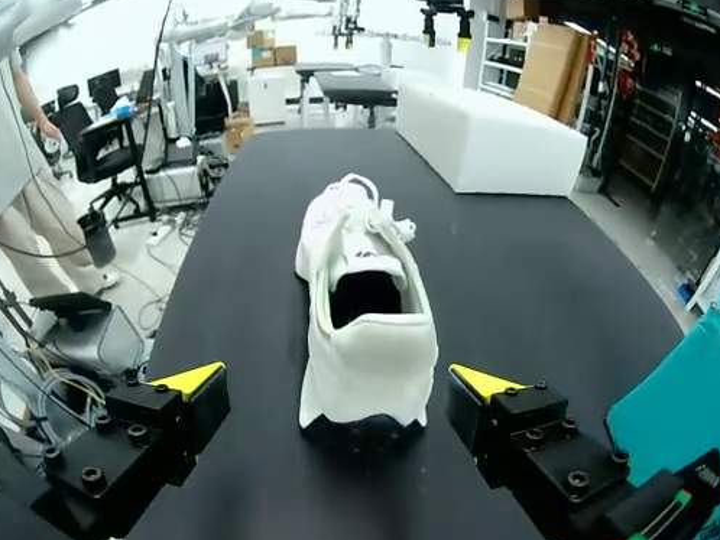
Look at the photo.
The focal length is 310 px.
> Find the depth of the spot at pixel x=313, y=428. Tell me briefly.
Estimated at 8 inches.
> Let me know the depth of the spot at pixel x=313, y=104. Tell me briefly.
Around 134 inches.
> I want the one farther from the camera, the spot at pixel x=256, y=33 or the spot at pixel x=174, y=205. Tell me briefly.
The spot at pixel x=256, y=33 is more distant.
> Need to know if the spot at pixel x=563, y=236 is further from the camera than the spot at pixel x=93, y=396.
no
